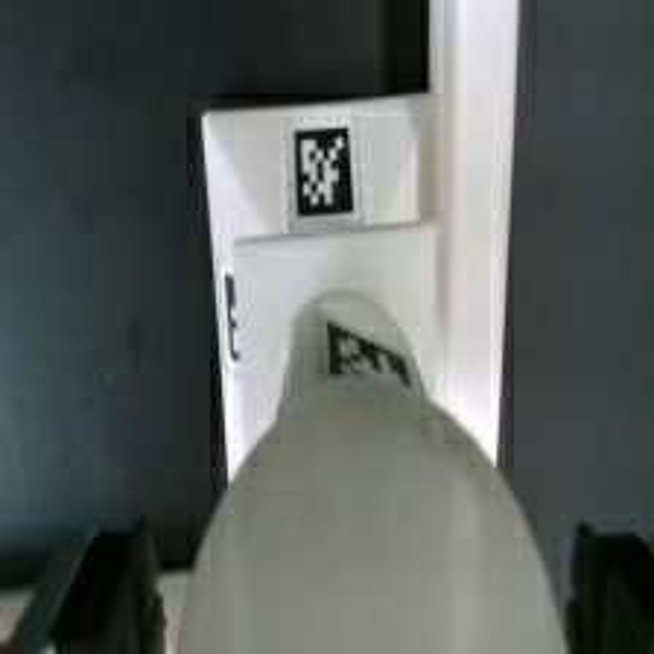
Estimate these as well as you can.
<question>Find the distance between pixel (354, 343) and pixel (83, 232). (Unit: centimeters)</question>
<answer>12.6</answer>
<question>Find the distance between pixel (270, 106) and pixel (430, 164). (Unit: centimeters)</question>
<answer>6.3</answer>
<question>Find the distance between pixel (372, 296) and pixel (354, 42). (Unit: centimeters)</question>
<answer>7.5</answer>
